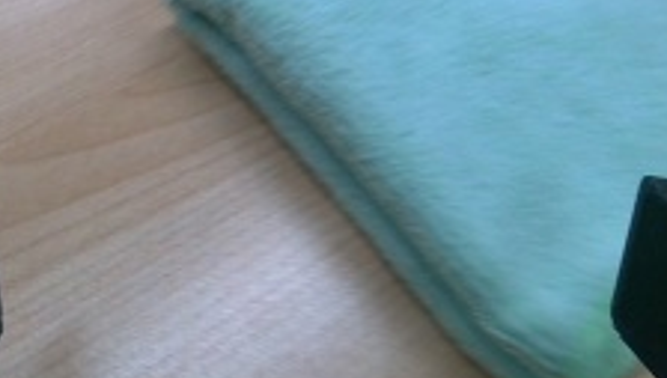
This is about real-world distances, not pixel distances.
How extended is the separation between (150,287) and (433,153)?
0.194 feet

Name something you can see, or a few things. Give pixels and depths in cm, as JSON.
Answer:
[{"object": "cloth", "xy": [528, 105], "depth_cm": 12.8}]

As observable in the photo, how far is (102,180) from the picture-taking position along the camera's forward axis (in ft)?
0.43

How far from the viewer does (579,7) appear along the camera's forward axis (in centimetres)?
14.3

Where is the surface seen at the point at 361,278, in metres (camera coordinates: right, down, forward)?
(0.005, 0.018, 0.130)

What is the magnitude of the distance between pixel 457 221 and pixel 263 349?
4.2cm

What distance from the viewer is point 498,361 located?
0.12 meters

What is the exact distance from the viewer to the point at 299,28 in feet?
0.42

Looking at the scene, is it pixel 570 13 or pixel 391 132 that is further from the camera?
pixel 570 13

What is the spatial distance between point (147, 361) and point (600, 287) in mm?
80

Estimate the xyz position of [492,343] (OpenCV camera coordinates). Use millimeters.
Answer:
(28, 28, 117)

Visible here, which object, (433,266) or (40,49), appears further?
(40,49)

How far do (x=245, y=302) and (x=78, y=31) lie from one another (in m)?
0.08

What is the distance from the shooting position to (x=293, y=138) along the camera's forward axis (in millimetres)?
138

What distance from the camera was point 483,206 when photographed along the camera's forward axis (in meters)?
0.12

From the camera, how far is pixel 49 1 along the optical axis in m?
0.15

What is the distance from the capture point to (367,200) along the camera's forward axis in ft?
0.42

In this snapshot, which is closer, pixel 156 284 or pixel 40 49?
pixel 156 284
